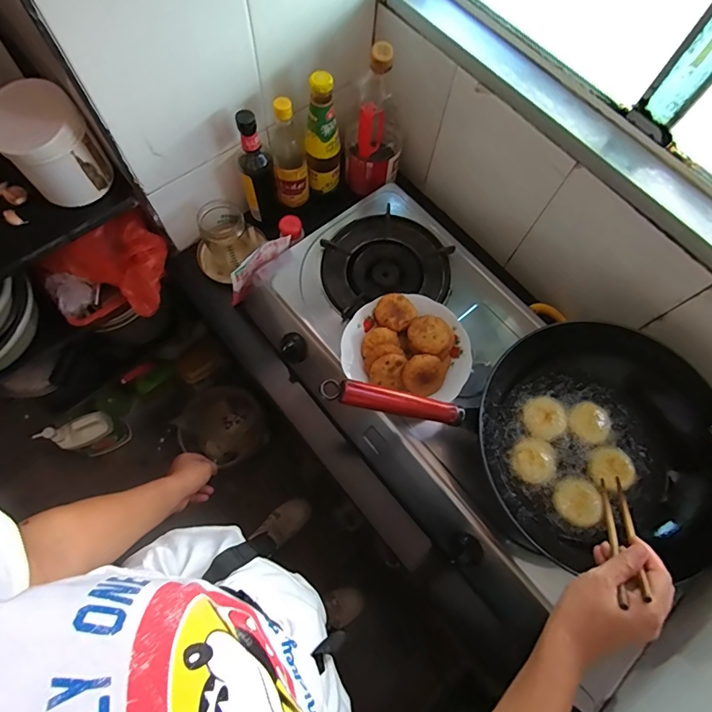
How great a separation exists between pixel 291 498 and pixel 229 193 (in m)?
0.904

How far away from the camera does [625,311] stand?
2.335 ft

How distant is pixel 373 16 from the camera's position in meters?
0.710

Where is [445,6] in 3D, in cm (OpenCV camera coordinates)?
(15.0, -58.1, 70.6)

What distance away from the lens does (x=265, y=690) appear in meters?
0.255

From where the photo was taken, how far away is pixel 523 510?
23.22 inches

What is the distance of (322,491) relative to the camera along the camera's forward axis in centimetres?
129.2

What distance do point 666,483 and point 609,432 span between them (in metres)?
0.092

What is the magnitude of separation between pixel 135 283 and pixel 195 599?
2.177 feet

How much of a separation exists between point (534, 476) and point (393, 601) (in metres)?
0.798

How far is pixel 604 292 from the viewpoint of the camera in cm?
72.9

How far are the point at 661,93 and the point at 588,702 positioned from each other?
0.766m

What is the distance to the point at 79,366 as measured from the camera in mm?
1002

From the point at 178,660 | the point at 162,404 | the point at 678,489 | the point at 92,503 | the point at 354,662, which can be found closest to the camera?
the point at 178,660

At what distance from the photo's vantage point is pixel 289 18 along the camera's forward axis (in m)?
0.654

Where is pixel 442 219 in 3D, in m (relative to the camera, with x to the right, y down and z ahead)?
(0.187, -0.294, 0.917)

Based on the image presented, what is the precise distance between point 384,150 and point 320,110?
0.475 feet

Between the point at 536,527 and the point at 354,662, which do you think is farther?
the point at 354,662

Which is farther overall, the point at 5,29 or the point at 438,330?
the point at 5,29

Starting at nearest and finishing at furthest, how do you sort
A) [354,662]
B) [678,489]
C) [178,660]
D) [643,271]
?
[178,660], [678,489], [643,271], [354,662]

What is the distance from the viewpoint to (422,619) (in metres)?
1.154

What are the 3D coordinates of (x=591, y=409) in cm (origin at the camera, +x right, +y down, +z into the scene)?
(35.0, 8.0, 63.0)

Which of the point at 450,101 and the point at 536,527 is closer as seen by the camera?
the point at 536,527
